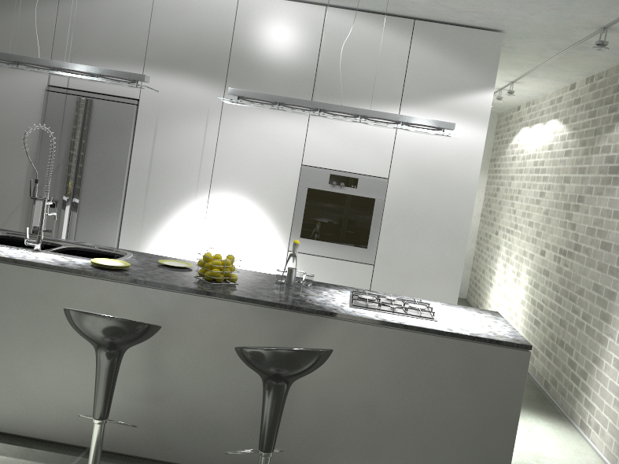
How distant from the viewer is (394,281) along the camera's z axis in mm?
5578

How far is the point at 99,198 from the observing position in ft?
18.5

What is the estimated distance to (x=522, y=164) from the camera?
8794 millimetres

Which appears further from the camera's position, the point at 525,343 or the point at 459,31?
the point at 459,31

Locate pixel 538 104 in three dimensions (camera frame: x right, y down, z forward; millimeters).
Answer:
(2807, -1558, 8458)

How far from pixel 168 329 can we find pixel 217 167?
6.88 feet

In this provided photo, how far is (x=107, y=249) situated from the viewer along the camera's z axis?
4590 millimetres

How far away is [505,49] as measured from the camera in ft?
19.9

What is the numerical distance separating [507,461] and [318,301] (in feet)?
4.31

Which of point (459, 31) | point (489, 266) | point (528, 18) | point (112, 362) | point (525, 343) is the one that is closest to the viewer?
point (112, 362)

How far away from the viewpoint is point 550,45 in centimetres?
560

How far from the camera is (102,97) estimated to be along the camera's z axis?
558cm

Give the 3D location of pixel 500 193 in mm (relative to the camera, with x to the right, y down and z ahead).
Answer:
(2722, -555, 9866)

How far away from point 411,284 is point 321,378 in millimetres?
2011

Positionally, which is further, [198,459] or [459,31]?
[459,31]

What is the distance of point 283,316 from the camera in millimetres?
3727

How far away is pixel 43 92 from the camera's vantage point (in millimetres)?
5646

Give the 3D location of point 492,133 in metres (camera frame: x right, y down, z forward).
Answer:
(2.91, -1.57, 10.99)

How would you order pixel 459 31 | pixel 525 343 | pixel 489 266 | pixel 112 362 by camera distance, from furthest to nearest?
1. pixel 489 266
2. pixel 459 31
3. pixel 525 343
4. pixel 112 362

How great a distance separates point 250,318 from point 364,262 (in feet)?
6.55

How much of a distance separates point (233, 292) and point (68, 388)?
3.40 ft

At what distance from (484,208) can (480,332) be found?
7.38 metres

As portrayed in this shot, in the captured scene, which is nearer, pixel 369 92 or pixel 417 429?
pixel 417 429
